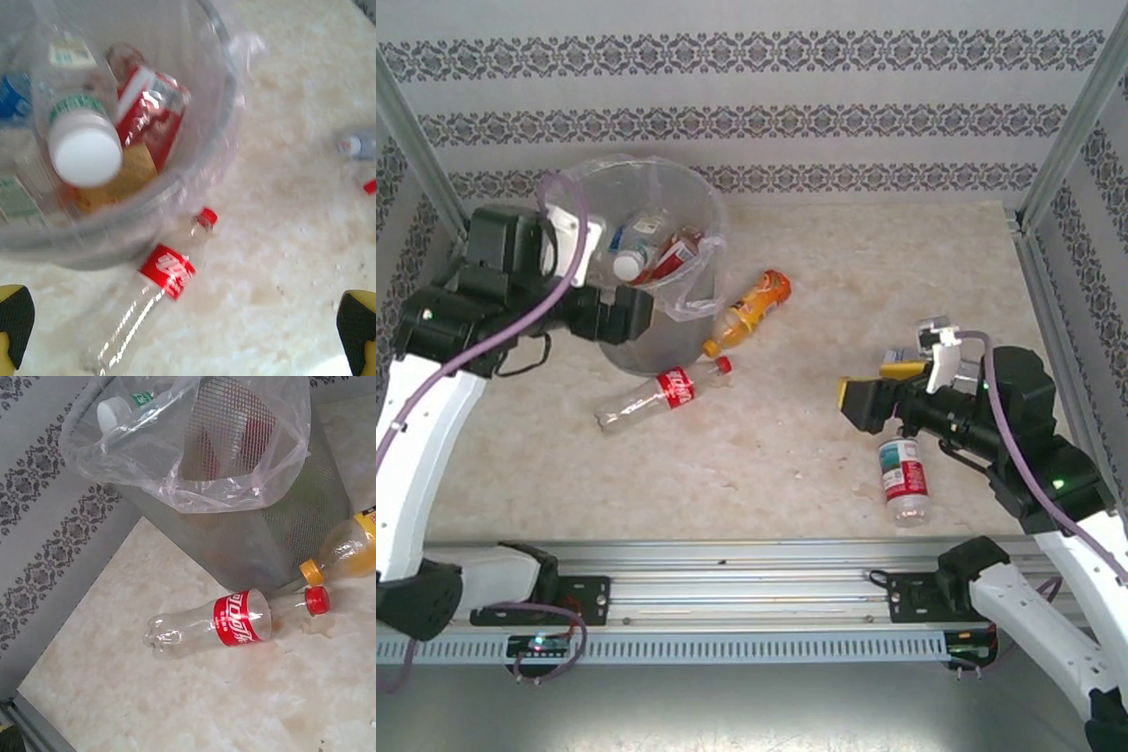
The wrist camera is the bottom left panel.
How far must the jaws travel forward to reach the level of the bin seen at <300, 510>?
[1] 12cm [2] 21cm [3] 36cm [4] 62cm
3
How far does the bin seen at <300, 510> sit to either side of the jaws?
[1] 9cm left [2] 9cm right
2
